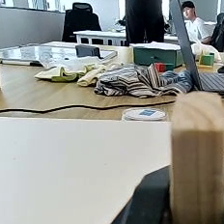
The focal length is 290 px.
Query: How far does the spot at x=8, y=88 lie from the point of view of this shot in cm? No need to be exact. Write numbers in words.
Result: sixty-seven centimetres
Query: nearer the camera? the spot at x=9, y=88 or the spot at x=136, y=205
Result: the spot at x=136, y=205
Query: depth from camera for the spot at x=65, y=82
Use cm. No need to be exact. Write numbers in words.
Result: seventy-two centimetres
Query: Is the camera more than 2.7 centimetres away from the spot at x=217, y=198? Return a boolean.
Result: true
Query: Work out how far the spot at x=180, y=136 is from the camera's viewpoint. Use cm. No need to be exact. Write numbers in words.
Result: six centimetres
